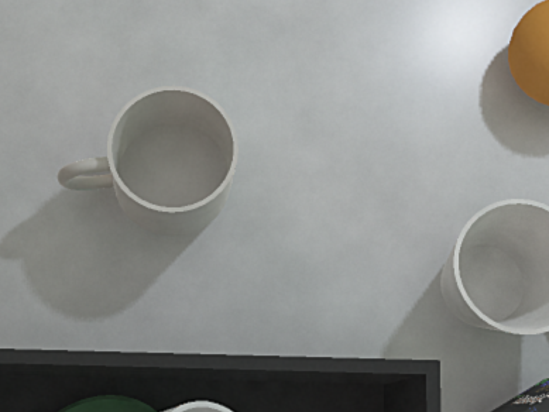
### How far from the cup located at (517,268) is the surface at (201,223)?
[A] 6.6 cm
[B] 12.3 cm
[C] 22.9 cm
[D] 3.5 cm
C

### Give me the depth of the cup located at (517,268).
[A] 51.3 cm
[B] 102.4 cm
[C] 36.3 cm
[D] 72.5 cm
D

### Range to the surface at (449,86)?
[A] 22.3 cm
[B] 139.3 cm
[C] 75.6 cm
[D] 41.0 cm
C

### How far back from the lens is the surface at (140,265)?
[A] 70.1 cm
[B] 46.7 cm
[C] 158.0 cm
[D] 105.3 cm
A

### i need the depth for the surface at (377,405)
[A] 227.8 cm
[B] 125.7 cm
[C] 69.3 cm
C

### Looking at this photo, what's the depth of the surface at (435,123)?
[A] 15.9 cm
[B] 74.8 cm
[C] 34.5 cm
B

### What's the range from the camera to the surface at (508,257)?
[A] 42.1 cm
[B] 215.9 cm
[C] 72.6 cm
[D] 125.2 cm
C

